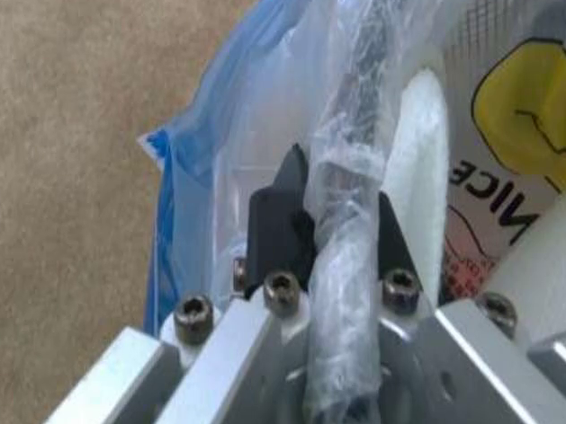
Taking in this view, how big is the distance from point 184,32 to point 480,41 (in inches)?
17.90

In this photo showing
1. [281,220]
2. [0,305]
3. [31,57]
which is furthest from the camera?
[31,57]

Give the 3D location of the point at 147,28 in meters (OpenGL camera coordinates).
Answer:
(-0.172, 0.176, -0.549)

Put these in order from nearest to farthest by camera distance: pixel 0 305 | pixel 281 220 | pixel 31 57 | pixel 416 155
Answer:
pixel 281 220 < pixel 416 155 < pixel 0 305 < pixel 31 57

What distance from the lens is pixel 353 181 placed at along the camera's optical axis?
111mm

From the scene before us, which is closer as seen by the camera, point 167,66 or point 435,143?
point 435,143

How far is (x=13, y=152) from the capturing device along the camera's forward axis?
459 mm

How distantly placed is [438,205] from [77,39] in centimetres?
51.1

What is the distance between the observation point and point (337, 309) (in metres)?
0.097

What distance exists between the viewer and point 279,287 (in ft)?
0.332

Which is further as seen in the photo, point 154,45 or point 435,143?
point 154,45

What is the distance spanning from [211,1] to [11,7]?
248 millimetres

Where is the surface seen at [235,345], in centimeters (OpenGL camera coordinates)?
(-0.9, -1.8, -8.2)

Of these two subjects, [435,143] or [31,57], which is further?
[31,57]

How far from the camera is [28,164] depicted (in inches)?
18.01

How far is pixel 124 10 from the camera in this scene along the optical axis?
1.812 ft

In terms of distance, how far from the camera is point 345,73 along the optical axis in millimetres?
117

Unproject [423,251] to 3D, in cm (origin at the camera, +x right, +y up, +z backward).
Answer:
(4.3, -0.9, -13.6)

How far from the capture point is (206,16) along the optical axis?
0.572 m

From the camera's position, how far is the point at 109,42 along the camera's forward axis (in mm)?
530

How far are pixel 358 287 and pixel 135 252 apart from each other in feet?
1.267
